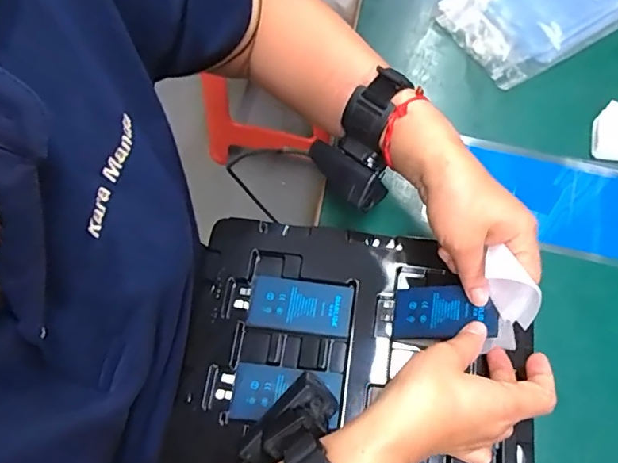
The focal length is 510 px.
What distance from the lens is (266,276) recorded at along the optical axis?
429mm

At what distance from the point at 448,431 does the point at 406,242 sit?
0.181m

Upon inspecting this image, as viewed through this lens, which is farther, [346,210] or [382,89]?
[346,210]

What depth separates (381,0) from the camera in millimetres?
552

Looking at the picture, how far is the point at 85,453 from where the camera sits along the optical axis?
10.35 inches

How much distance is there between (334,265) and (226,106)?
785 millimetres

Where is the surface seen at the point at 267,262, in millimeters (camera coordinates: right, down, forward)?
(-35, 28, 441)

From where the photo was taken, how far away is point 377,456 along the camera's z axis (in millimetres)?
276

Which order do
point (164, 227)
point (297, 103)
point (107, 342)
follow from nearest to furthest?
point (107, 342)
point (164, 227)
point (297, 103)

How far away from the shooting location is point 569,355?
0.397 m

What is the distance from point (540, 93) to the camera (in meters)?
0.504

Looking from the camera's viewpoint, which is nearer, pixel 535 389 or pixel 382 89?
pixel 535 389

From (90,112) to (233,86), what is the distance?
2.911ft

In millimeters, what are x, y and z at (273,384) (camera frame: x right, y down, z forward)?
(-28, 121, 391)

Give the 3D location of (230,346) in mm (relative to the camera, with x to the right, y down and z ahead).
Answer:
(-62, 93, 405)

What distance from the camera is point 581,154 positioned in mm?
472

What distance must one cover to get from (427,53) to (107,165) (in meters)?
0.380

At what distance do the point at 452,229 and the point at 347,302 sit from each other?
0.110 meters

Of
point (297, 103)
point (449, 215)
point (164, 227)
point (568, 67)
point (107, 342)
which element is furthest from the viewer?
point (568, 67)

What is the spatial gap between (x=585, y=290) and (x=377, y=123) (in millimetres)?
232

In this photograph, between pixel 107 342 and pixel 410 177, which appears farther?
pixel 410 177

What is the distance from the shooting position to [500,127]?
0.490m

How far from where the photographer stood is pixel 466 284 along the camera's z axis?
37.1 cm
